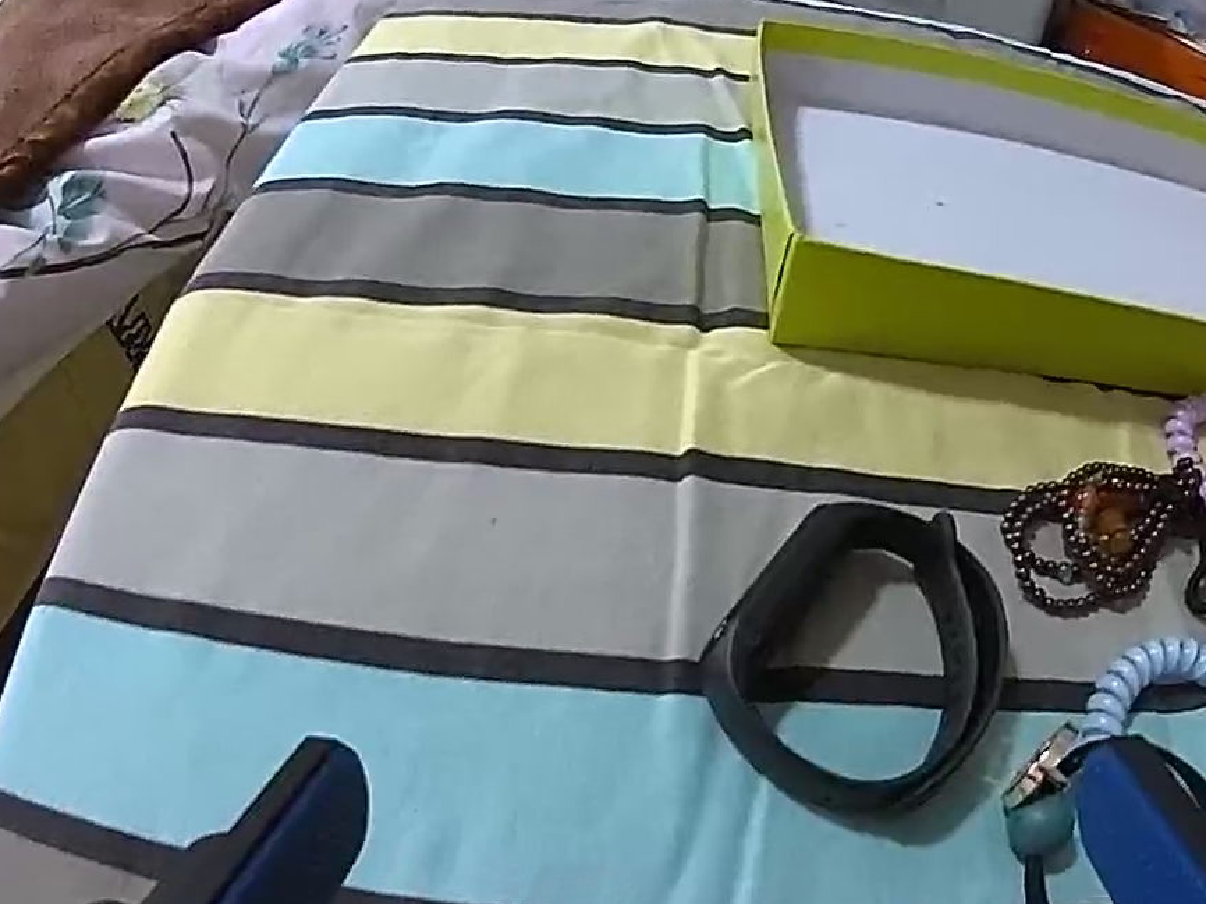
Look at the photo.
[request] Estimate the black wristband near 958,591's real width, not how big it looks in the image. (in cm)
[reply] 5.2cm
